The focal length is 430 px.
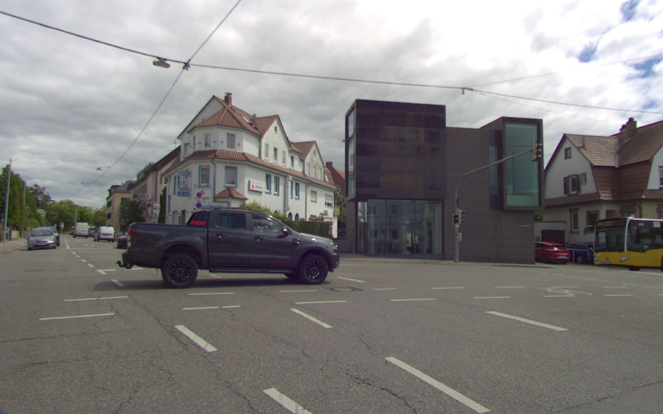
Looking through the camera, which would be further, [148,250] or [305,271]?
[305,271]

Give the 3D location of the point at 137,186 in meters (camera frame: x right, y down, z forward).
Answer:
(-34.97, -3.52, 77.63)

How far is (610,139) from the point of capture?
3594cm

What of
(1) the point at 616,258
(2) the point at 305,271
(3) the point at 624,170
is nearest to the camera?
(2) the point at 305,271

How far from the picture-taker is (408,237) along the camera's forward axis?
58.4 metres

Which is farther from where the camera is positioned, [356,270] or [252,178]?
[252,178]

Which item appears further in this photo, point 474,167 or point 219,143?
point 219,143

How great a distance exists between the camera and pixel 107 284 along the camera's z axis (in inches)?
401

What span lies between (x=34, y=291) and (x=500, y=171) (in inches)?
1058

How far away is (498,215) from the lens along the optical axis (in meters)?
28.7

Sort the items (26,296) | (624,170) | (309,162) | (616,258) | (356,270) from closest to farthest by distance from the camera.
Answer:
(26,296)
(356,270)
(616,258)
(624,170)
(309,162)

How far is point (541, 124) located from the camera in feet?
95.2

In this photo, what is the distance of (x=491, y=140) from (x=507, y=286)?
19.2m

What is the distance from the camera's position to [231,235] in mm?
10094

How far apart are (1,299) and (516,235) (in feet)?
91.3

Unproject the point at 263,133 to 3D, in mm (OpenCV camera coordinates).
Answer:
(-6489, -6840, 40879)

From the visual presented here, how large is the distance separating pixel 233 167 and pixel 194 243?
2792 centimetres

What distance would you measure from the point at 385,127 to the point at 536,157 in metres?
9.67

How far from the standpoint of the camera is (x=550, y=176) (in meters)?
37.6

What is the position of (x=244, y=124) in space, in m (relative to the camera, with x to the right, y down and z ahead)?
(-8.04, -7.40, 39.69)

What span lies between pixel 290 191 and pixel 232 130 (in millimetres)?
10796

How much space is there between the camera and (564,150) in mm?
36024

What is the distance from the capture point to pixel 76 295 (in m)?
8.73
